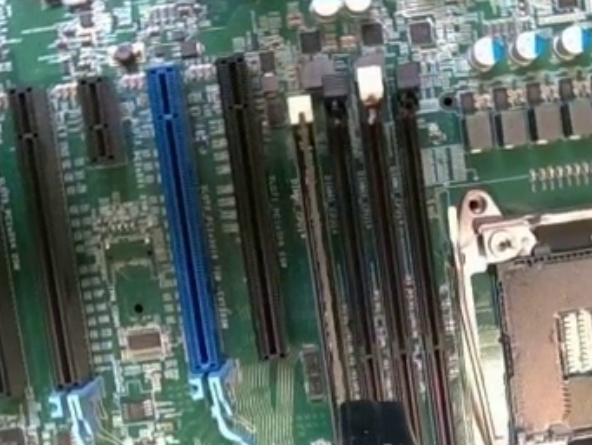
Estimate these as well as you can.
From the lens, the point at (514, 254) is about 20 centimetres away.
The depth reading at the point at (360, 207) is 21 centimetres.
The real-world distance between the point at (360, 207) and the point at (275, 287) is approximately 4 centimetres.
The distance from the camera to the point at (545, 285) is 21 centimetres.
